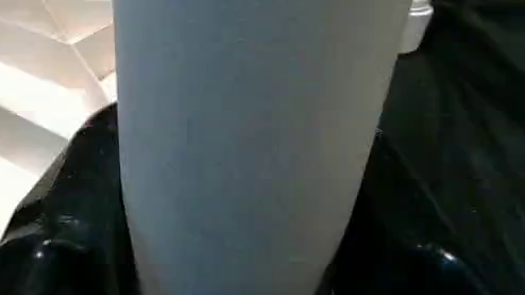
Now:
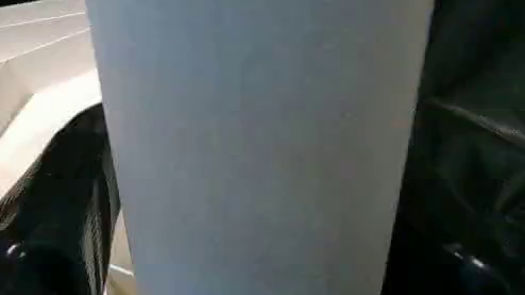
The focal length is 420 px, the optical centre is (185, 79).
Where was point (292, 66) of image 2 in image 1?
out of view
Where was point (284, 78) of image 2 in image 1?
out of view
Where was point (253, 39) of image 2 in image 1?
out of view
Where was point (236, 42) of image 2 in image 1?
out of view
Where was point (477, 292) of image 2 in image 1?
on the gripper
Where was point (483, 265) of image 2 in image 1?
on the gripper
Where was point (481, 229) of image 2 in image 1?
on the gripper
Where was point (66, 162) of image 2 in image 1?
on the gripper
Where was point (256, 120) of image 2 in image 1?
out of view
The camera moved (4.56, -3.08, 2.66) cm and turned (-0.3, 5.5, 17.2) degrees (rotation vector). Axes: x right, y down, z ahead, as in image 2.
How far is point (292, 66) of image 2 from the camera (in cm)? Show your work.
Same point in image 1: out of view, so can't triangulate
Depth by eye ≈ 4.8 cm
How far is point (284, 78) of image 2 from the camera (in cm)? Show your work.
Same point in image 1: out of view, so can't triangulate
Depth by eye ≈ 4.9 cm
